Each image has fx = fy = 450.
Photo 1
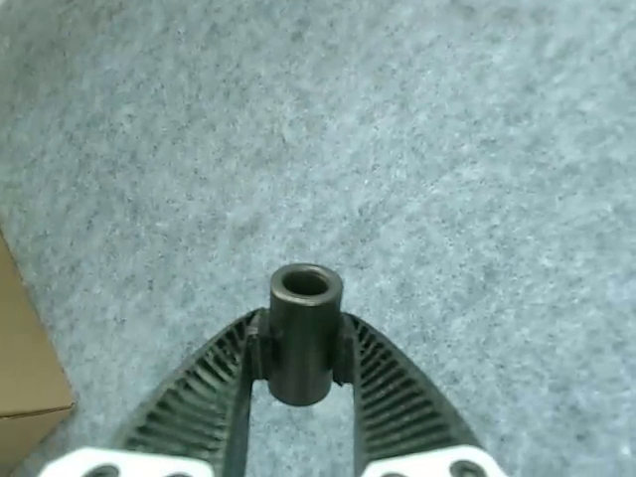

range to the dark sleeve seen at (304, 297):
10.6 centimetres
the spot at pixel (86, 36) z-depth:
26.5 centimetres
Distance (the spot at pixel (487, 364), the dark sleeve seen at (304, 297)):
7.8 centimetres
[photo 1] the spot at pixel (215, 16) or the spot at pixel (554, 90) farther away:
The spot at pixel (215, 16)
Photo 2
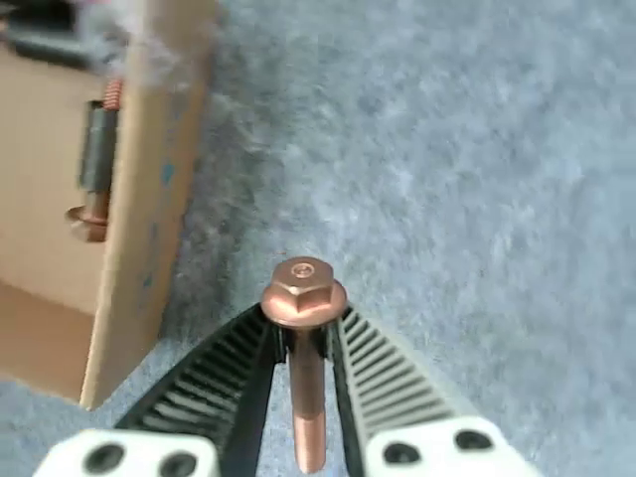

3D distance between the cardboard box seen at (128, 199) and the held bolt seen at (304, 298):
6.5 centimetres
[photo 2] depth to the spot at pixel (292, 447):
22.1 centimetres
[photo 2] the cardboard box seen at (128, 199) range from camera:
13.7 centimetres
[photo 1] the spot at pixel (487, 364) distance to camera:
14.9 centimetres
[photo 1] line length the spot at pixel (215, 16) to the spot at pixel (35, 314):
17.8 centimetres
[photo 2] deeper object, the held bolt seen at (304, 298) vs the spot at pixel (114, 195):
The spot at pixel (114, 195)
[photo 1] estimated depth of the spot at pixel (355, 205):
17.9 centimetres
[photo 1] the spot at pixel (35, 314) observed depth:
23.0 centimetres
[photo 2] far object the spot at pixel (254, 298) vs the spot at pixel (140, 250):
The spot at pixel (254, 298)
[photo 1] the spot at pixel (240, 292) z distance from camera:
19.0 centimetres
